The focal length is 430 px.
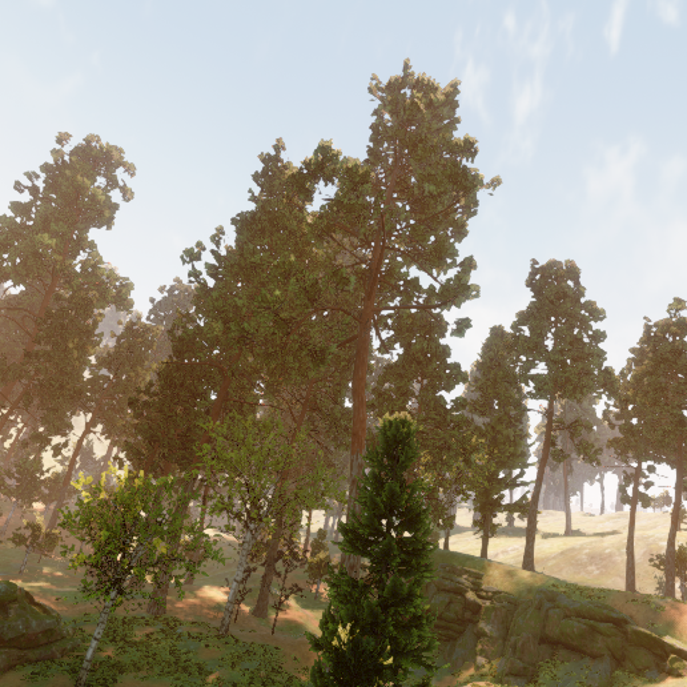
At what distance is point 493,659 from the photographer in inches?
1128

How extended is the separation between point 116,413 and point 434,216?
45.0m

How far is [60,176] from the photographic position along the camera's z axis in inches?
2367

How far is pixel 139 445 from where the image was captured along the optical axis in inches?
1869

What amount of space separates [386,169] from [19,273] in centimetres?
4566

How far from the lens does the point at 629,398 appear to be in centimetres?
3738

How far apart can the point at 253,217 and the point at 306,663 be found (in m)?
35.7

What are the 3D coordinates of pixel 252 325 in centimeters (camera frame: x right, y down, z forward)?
(-756, -141, 3489)

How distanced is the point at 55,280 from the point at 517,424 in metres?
65.5

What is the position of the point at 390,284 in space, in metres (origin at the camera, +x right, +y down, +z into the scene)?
(4.20, -5.27, 39.28)

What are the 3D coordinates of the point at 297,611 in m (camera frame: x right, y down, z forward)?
(-4.41, 25.59, 38.87)

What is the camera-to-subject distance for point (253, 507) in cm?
3290

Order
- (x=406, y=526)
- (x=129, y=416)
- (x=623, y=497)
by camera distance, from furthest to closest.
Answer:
(x=129, y=416) → (x=623, y=497) → (x=406, y=526)

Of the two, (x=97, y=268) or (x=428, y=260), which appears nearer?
(x=428, y=260)

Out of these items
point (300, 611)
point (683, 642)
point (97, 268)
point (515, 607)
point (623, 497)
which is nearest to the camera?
point (683, 642)

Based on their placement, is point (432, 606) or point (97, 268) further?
point (97, 268)

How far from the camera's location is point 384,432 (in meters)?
18.1

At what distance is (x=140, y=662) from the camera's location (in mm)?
23981

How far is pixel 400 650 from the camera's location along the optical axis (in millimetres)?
15897

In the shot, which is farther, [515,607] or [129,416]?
[129,416]

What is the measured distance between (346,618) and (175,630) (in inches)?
863

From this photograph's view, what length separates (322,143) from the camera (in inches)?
1229

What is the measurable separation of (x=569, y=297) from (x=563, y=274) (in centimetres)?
258
